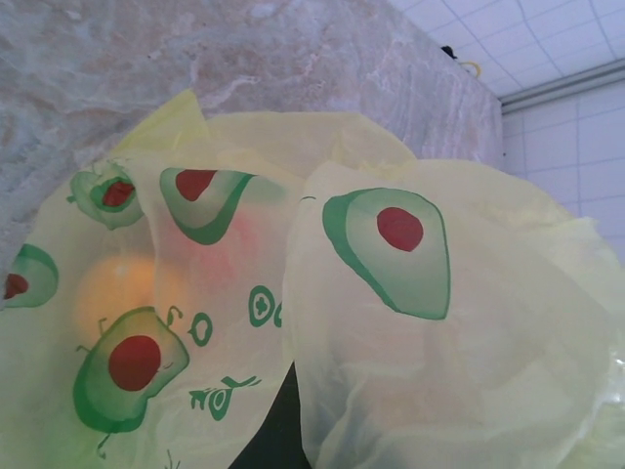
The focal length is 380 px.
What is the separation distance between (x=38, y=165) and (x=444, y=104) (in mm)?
559

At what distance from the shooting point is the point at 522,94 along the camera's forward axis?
30.99 inches

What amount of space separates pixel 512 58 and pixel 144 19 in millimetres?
647

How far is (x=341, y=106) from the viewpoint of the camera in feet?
1.42

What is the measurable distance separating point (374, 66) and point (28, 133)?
387mm

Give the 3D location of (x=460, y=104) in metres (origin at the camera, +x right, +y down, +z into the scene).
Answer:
(0.253, -0.225, 0.647)

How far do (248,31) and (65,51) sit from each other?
0.16 metres

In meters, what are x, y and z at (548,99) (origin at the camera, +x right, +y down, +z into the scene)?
(0.475, -0.275, 0.759)

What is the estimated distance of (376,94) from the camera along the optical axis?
18.88 inches

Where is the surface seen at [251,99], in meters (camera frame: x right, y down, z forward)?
(-0.054, -0.124, 0.345)

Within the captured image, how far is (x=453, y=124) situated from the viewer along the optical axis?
2.046ft

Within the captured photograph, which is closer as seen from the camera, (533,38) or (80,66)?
(80,66)

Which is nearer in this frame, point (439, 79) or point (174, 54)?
point (174, 54)

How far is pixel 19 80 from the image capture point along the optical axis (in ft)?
0.75

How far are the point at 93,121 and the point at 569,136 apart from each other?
0.82 meters

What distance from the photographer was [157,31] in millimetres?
289

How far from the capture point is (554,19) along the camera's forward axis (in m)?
0.58

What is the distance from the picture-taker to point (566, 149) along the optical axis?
29.14 inches

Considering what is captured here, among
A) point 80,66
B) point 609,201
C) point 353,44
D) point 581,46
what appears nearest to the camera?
point 80,66

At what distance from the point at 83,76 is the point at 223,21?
0.445 ft

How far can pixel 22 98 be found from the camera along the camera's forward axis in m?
0.23

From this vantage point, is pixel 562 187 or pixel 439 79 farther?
pixel 562 187

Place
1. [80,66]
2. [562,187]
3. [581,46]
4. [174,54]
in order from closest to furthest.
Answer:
[80,66]
[174,54]
[581,46]
[562,187]
